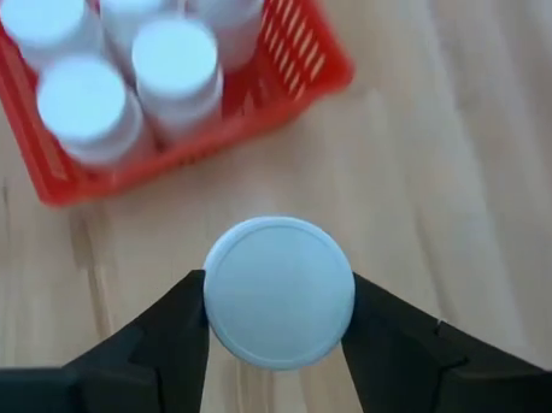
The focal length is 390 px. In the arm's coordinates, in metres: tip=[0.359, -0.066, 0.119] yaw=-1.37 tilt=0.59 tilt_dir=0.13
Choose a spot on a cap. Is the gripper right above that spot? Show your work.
Cap: pixel (279, 284)
Spot straight below the gripper: (274, 289)
Error right in the picture ≈ -0.001 m
Error up in the picture ≈ -0.001 m
Picture right, in the arm's axes = (cos(yaw), sin(yaw)) = (cos(-1.37), sin(-1.37)) = (0.199, -0.980)
Picture up, in the arm's axes = (-sin(yaw), cos(yaw)) = (0.980, 0.199)
Move = error right × picture right + error up × picture up = -0.001 × (0.199, -0.980) + (-0.001) × (0.980, 0.199) = (-0.001, 0.001) m
Target = tip + move = (0.359, -0.066) + (-0.001, 0.001) = (0.358, -0.065) m
Distance to move = √((-0.001)² + 0.001²) = 0.001 m
Lined up (within 0.02 m)? 0.001 < 0.02, so yes
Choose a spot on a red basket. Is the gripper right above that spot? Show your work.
Red basket: pixel (298, 70)
Spot straight below the gripper: (274, 289)
Error right in the picture ≈ 0.027 m
Error up in the picture ≈ 0.128 m
Picture right, in the arm's axes = (cos(yaw), sin(yaw)) = (cos(-1.37), sin(-1.37)) = (0.199, -0.980)
Picture up, in the arm's axes = (-sin(yaw), cos(yaw)) = (0.980, 0.199)
Move = error right × picture right + error up × picture up = 0.027 × (0.199, -0.980) + 0.128 × (0.980, 0.199) = (0.131, -0.001) m
Target = tip + move = (0.359, -0.066) + (0.131, -0.001) = (0.490, -0.067) m
Distance to move = √(0.131² + (-0.001)²) = 0.131 m
Lined up (within 0.02 m)? 0.131 ≥ 0.02, so no
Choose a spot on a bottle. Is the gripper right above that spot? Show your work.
Bottle: pixel (88, 107)
Spot straight below the gripper: (274, 289)
Error right in the picture ≈ -0.070 m
Error up in the picture ≈ 0.077 m
Picture right, in the arm's axes = (cos(yaw), sin(yaw)) = (cos(-1.37), sin(-1.37)) = (0.199, -0.980)
Picture up, in the arm's axes = (-sin(yaw), cos(yaw)) = (0.980, 0.199)
Move = error right × picture right + error up × picture up = -0.070 × (0.199, -0.980) + 0.077 × (0.980, 0.199) = (0.062, 0.084) m
Target = tip + move = (0.359, -0.066) + (0.062, 0.084) = (0.421, 0.018) m
Distance to move = √(0.062² + 0.084²) = 0.104 m
Lined up (within 0.02 m)? 0.104 ≥ 0.02, so no
